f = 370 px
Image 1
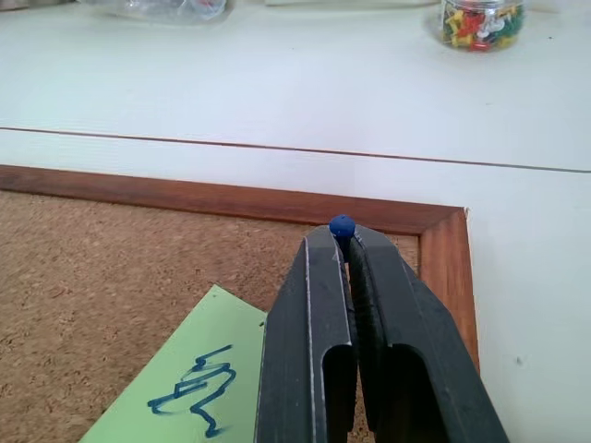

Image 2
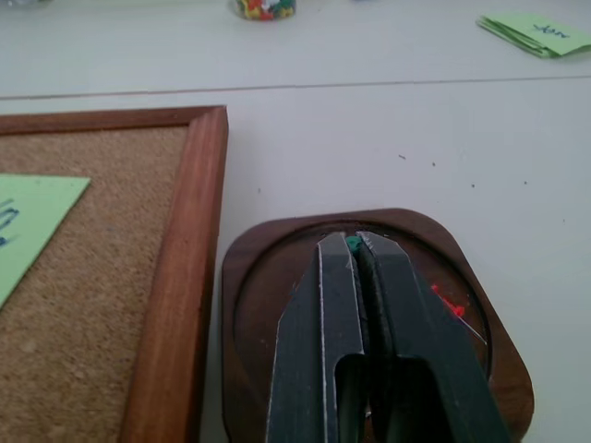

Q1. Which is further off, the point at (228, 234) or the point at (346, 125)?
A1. The point at (346, 125)

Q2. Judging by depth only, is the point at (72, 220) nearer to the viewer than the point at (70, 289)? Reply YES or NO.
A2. NO

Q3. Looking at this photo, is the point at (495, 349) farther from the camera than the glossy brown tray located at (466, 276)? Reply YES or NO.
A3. NO

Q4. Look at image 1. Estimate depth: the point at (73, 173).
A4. 19.4 centimetres

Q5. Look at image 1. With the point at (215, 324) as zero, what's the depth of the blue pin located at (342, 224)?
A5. -3.9 centimetres

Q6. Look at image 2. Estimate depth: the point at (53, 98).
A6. 22.7 centimetres

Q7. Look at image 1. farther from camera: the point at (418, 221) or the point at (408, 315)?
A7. The point at (418, 221)

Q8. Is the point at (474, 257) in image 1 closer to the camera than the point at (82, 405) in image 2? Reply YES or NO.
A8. NO

